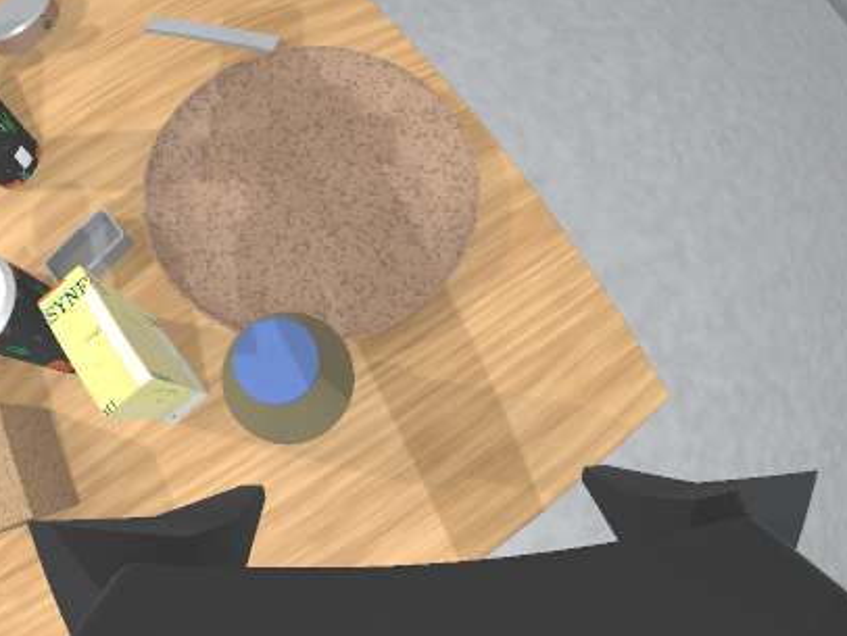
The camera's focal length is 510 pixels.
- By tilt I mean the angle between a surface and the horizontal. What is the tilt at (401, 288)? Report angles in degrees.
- 21 deg
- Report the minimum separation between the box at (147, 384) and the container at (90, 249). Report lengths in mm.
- 55 millimeters
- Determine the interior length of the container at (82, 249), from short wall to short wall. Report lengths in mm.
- 63 millimeters
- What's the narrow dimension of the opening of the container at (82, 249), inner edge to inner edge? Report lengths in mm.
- 33 millimeters
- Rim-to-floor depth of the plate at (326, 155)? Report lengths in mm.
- 19 millimeters
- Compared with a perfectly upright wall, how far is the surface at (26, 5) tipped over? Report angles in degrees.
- 89 deg
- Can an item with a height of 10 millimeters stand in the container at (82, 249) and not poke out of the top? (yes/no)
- yes
